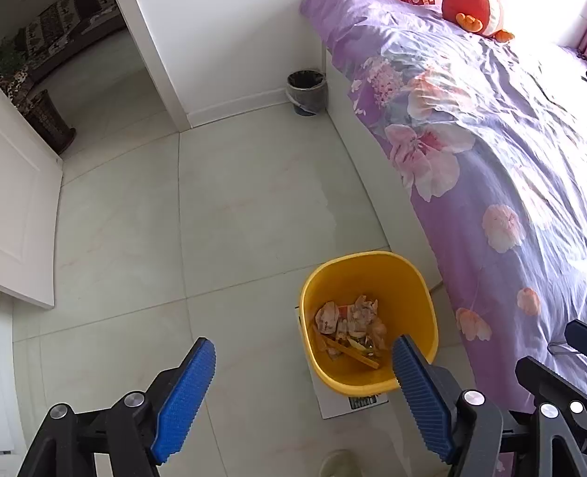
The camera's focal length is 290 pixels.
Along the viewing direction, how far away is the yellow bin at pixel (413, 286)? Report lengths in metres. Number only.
0.460

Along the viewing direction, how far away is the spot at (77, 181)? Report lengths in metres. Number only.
1.158

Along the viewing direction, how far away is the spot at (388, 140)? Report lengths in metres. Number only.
0.547

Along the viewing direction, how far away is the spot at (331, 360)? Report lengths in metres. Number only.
0.596

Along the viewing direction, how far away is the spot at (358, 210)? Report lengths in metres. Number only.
0.941

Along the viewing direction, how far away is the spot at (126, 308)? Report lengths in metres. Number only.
0.848

